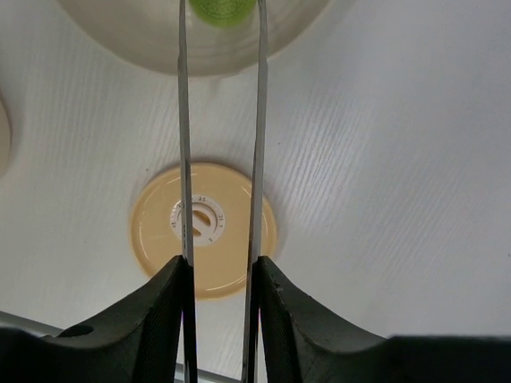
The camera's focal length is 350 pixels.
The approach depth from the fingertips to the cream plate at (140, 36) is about 15.3 cm.
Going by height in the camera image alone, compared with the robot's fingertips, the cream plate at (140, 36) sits higher.
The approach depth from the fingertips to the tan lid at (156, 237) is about 8.3 cm.
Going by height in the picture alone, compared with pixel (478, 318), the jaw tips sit higher.
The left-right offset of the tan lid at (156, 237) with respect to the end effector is 5.3 cm left.
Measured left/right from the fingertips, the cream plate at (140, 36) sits 5.3 cm left.
